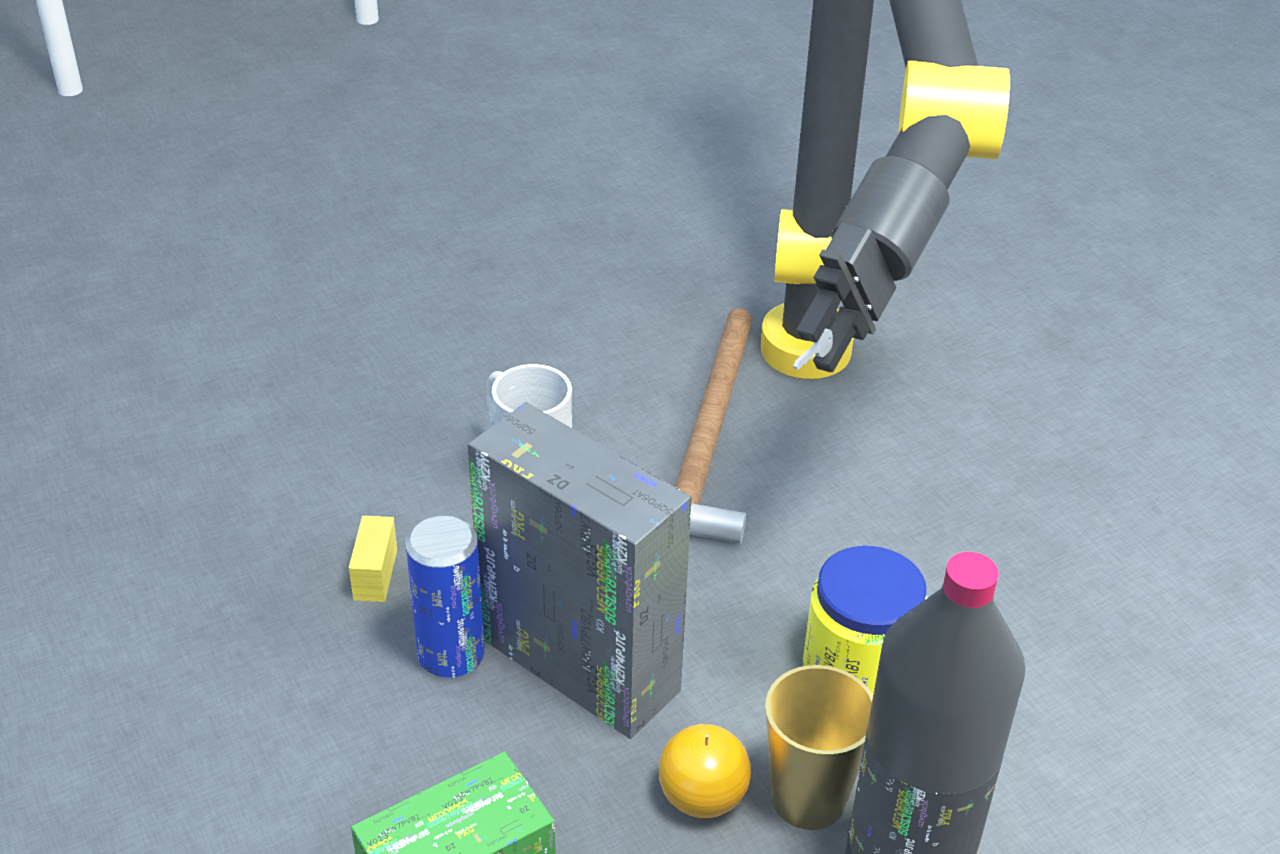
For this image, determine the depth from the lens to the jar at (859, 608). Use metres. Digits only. 1.21
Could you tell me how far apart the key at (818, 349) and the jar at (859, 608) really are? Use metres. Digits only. 0.20
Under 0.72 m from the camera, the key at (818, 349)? no
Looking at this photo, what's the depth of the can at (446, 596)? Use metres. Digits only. 1.21
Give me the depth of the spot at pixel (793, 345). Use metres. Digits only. 1.55
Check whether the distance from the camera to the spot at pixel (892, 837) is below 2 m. yes
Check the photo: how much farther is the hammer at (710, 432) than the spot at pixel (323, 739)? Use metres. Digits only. 0.23
